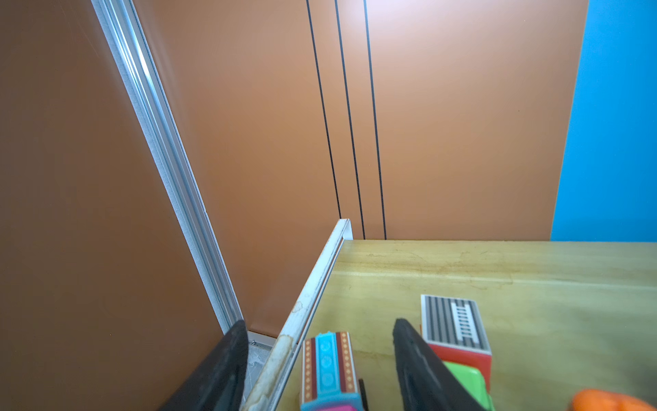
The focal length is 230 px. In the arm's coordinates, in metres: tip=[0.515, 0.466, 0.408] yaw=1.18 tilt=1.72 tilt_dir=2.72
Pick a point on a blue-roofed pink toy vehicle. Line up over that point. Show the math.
Blue-roofed pink toy vehicle: pixel (329, 366)
Spot straight below the gripper: (325, 360)
Gap right in the picture ≈ 0.002 m
Gap up in the picture ≈ -0.002 m
Picture right, in the arm's axes = (cos(yaw), sin(yaw)) = (cos(1.18), sin(1.18)) = (0.381, 0.925)
Picture up, in the arm's axes = (-sin(yaw), cos(yaw)) = (-0.925, 0.381)
Move = gap right × picture right + gap up × picture up = 0.002 × (0.381, 0.925) + (-0.002) × (-0.925, 0.381) = (0.003, 0.001) m
Target = tip + move = (0.515, 0.466) + (0.003, 0.001) = (0.518, 0.467) m
Length of the move = √(0.003² + 0.001²) = 0.003 m
Lined up already (within 0.02 m)? 0.003 < 0.02, so yes
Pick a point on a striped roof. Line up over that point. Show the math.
Striped roof: pixel (453, 327)
Spot straight below the gripper: (325, 360)
Gap right in the picture ≈ 0.059 m
Gap up in the picture ≈ 0.008 m
Picture right, in the arm's axes = (cos(yaw), sin(yaw)) = (cos(1.18), sin(1.18)) = (0.381, 0.925)
Picture up, in the arm's axes = (-sin(yaw), cos(yaw)) = (-0.925, 0.381)
Move = gap right × picture right + gap up × picture up = 0.059 × (0.381, 0.925) + 0.008 × (-0.925, 0.381) = (0.015, 0.058) m
Target = tip + move = (0.515, 0.466) + (0.015, 0.058) = (0.530, 0.524) m
Length of the move = √(0.015² + 0.058²) = 0.060 m
Lined up already (within 0.02 m)? 0.060 ≥ 0.02, so no
